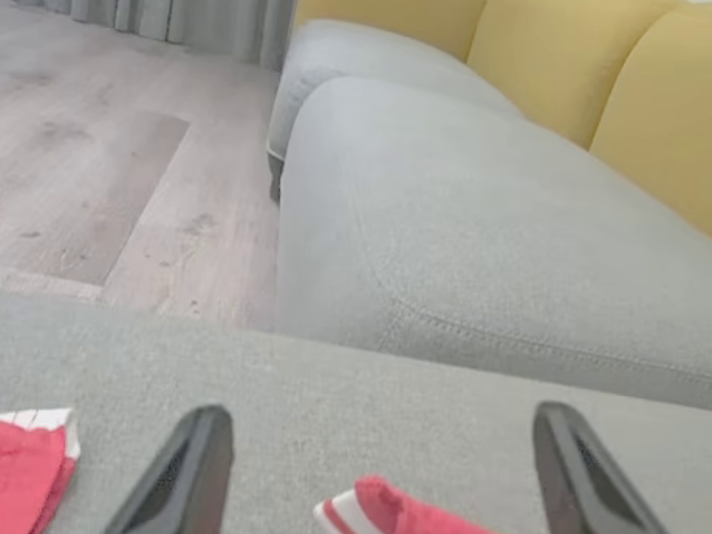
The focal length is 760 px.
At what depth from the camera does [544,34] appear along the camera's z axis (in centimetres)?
204.2

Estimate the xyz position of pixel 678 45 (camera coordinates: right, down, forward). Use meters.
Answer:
(0.583, -0.397, 1.403)

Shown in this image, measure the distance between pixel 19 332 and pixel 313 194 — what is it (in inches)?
25.20

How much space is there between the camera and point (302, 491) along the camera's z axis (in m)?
0.256

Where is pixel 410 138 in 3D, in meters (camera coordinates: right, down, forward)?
(0.073, -0.166, 1.020)

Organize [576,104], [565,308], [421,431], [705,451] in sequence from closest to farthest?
1. [421,431]
2. [705,451]
3. [565,308]
4. [576,104]

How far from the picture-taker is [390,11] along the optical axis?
8.868ft

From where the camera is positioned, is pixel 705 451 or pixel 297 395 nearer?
pixel 297 395

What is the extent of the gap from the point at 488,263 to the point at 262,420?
0.383m

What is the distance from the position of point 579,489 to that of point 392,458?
21.1 cm

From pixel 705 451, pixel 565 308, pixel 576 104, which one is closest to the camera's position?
pixel 705 451

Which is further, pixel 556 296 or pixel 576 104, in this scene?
pixel 576 104

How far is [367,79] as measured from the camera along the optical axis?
4.839ft

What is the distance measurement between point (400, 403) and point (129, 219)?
1.231 m

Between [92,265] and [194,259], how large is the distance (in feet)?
0.624

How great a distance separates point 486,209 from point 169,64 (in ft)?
8.135

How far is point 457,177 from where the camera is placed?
864 millimetres

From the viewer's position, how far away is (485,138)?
3.732ft

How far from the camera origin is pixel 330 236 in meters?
0.762

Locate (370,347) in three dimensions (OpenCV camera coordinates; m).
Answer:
(0.012, 0.063, 0.583)

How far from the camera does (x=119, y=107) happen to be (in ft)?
7.319

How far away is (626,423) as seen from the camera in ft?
1.275

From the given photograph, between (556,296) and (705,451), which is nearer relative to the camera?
(705,451)
